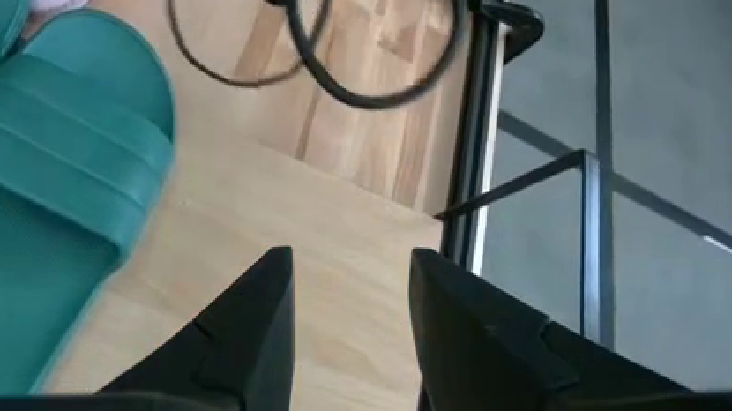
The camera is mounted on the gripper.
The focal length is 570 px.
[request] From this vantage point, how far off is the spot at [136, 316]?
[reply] Approx. 30.9cm
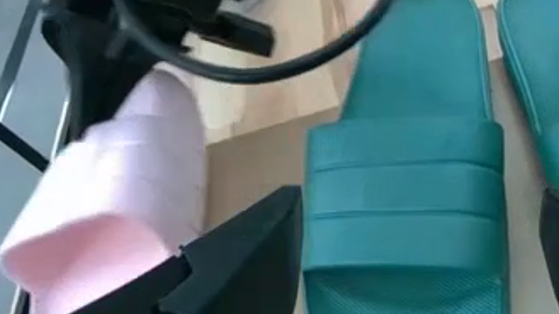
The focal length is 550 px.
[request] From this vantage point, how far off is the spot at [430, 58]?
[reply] Approx. 35.9cm
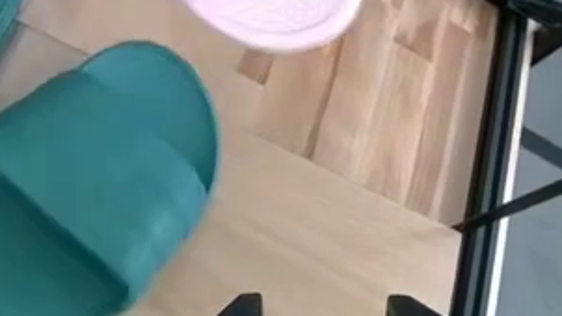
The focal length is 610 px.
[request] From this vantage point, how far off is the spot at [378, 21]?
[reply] Approx. 51.8cm
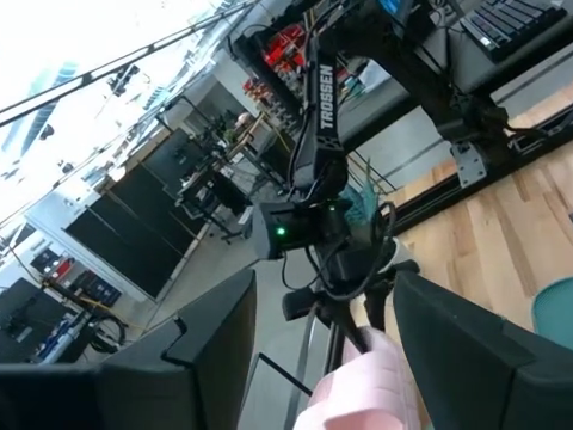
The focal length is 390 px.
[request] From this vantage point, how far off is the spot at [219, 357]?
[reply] Approx. 6.8cm
